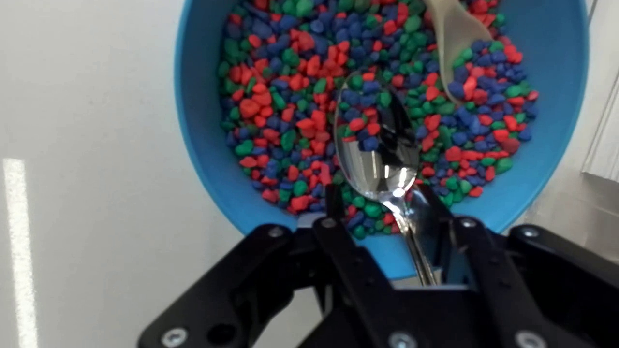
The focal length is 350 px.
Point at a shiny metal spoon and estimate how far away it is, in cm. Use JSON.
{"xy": [379, 170], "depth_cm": 17.8}
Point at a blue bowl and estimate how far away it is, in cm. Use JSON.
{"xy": [547, 22], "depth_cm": 15.7}
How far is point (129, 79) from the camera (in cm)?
19.3
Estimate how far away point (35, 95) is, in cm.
19.0
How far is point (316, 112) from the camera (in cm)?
17.1
